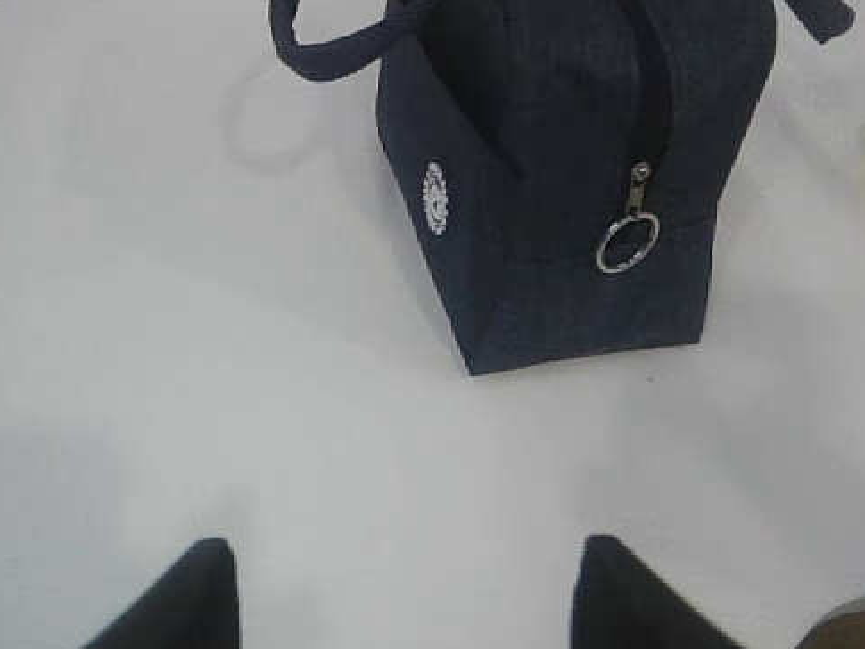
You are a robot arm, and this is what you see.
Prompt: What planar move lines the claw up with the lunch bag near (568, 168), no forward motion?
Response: right by 6.9 centimetres, then up by 2.1 centimetres

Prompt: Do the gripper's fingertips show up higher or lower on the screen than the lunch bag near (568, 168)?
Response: lower

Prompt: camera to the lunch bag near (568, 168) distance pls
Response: 35.6 centimetres

